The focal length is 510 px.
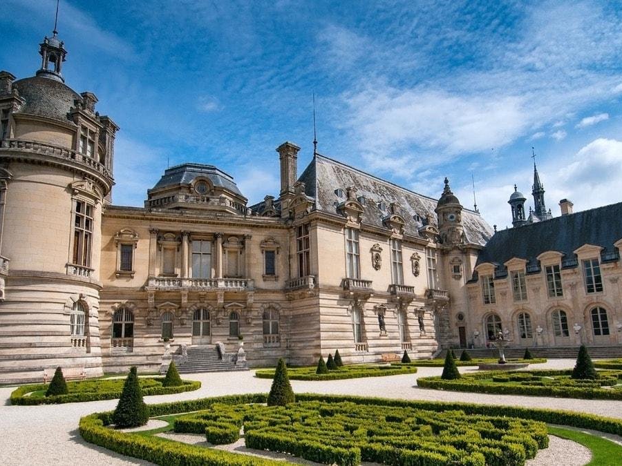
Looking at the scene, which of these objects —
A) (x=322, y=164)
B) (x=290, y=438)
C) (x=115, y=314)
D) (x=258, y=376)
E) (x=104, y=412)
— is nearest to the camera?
(x=290, y=438)

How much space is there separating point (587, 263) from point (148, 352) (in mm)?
33909

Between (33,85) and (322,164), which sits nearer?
(33,85)

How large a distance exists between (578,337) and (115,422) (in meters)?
37.5

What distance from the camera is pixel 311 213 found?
37.6m

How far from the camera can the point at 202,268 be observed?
122ft

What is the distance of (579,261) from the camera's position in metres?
41.0

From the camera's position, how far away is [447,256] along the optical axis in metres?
49.5

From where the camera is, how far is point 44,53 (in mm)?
34883

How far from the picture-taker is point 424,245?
47536 mm

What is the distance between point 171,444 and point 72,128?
1057 inches

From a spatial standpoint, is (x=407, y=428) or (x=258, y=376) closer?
(x=407, y=428)

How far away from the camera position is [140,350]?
33529mm

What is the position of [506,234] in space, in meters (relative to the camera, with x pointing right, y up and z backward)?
(19.17, -0.14, -50.11)

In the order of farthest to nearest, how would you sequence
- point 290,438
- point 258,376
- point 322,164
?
1. point 322,164
2. point 258,376
3. point 290,438

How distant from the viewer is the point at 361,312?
3979cm

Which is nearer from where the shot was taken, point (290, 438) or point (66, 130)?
point (290, 438)

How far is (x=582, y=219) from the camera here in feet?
143

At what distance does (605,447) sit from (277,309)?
29.5 metres

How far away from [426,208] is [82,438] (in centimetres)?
4540

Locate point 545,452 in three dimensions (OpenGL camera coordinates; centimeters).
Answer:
(449, -421, -976)

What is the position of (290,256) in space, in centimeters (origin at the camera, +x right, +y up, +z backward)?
(-157, -182, -3957)

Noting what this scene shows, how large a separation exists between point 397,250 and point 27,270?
92.9 feet
